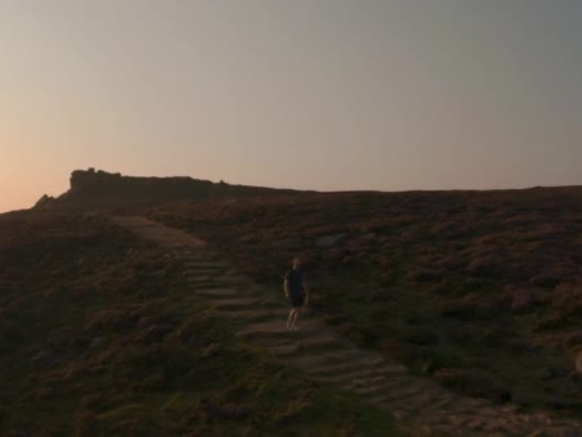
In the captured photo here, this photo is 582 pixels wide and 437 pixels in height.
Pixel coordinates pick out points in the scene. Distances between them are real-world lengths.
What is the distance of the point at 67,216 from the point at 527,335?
3868cm

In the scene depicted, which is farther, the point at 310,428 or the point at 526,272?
the point at 526,272

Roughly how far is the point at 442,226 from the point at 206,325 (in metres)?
17.0

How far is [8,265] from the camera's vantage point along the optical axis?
31.8 metres

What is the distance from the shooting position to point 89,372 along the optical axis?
1788 centimetres

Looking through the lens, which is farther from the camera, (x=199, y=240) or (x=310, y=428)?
(x=199, y=240)

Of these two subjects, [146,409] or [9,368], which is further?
[9,368]

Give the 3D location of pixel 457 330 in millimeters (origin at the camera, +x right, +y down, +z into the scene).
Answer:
(4692, 3147, 18597)

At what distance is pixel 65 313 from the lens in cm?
2361

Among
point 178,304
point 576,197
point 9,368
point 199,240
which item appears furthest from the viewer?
point 576,197

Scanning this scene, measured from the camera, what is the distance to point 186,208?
49532mm

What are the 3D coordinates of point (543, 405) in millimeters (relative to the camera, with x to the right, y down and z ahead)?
(5247, 3892, 13747)

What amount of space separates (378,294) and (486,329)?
4.73m

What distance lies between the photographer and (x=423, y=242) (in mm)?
30618

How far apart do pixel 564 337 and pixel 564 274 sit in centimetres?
633

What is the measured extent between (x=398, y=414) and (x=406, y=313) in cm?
730

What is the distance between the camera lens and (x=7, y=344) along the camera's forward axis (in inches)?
824

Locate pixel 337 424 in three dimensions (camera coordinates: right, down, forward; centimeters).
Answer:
(92, 409, 1309)

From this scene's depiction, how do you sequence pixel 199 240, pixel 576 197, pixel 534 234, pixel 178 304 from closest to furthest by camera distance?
pixel 178 304, pixel 534 234, pixel 199 240, pixel 576 197

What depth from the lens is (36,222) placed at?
1757 inches

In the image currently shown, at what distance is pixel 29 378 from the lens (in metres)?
18.0

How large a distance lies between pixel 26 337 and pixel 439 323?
522 inches

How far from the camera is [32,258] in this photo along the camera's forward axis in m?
33.1
